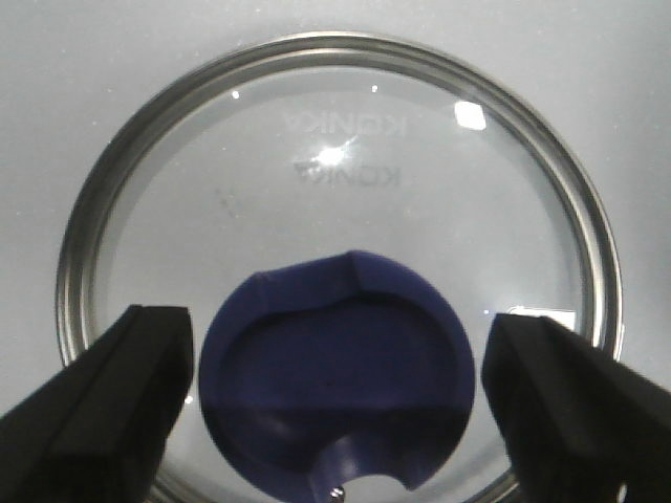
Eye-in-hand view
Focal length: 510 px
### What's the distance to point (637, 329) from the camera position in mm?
170

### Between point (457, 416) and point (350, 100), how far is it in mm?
99

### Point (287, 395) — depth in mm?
115

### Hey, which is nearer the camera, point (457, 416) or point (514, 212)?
point (457, 416)

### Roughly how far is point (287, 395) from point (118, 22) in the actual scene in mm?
126

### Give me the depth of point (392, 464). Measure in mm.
115

